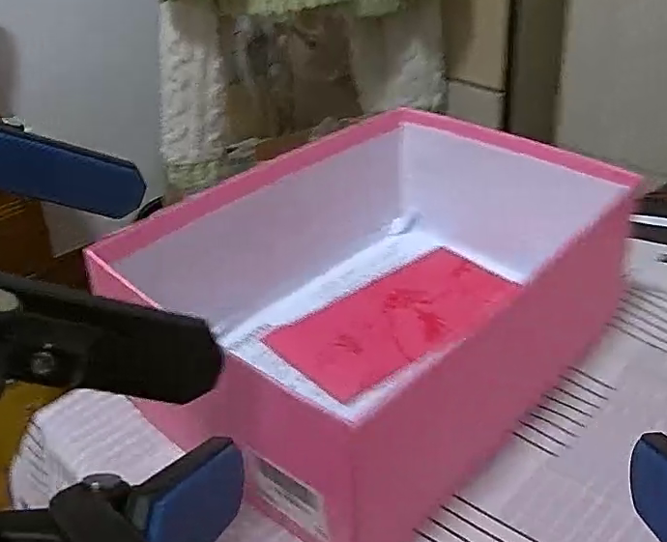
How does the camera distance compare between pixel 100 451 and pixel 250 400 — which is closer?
pixel 250 400

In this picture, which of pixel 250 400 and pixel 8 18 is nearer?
pixel 250 400

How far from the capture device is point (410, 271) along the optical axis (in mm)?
550

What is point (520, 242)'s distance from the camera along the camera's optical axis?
52.6 cm

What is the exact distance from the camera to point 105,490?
0.336ft

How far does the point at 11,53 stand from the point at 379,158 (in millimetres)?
1259

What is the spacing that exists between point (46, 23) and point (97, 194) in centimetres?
151.2

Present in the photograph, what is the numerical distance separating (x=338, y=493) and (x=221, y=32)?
1.030 m

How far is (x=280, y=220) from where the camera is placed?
50.2cm

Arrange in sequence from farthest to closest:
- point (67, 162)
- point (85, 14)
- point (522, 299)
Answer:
point (85, 14)
point (522, 299)
point (67, 162)

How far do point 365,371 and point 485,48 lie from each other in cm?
106.6

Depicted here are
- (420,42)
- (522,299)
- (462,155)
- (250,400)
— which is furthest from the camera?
(420,42)

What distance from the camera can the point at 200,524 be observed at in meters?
0.119

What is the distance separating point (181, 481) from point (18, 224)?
1282 millimetres

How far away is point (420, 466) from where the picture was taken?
0.324 meters

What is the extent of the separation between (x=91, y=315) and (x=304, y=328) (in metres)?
0.363

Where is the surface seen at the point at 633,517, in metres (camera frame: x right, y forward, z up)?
(0.158, 0.347, -0.133)

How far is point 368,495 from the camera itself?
0.297 metres

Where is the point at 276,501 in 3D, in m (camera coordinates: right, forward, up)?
(-0.030, 0.346, -0.114)

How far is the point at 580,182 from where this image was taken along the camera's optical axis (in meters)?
0.468

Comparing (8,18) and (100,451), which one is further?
(8,18)

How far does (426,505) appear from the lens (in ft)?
1.146

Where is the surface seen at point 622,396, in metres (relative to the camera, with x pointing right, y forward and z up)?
(0.183, 0.430, -0.081)
